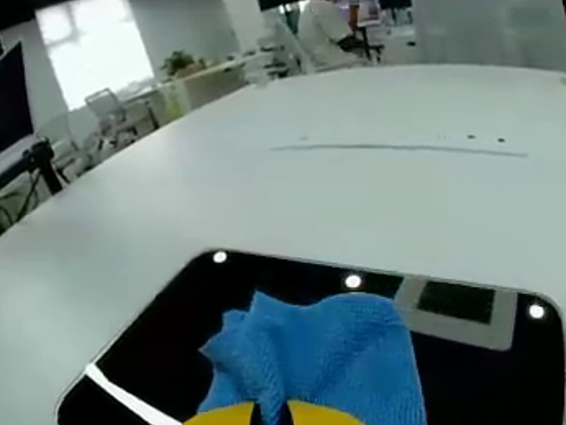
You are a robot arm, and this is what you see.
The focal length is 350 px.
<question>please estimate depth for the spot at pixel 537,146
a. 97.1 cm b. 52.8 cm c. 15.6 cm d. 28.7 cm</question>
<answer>d</answer>
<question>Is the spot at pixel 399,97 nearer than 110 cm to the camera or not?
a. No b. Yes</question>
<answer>b</answer>
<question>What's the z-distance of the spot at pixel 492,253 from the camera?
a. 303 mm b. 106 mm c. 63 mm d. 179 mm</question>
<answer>d</answer>
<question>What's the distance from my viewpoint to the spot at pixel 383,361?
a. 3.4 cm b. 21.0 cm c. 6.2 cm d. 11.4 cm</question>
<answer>d</answer>
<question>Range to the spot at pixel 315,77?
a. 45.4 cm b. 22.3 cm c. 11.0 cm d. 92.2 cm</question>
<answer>d</answer>
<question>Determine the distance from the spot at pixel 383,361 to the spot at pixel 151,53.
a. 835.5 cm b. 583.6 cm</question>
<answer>b</answer>
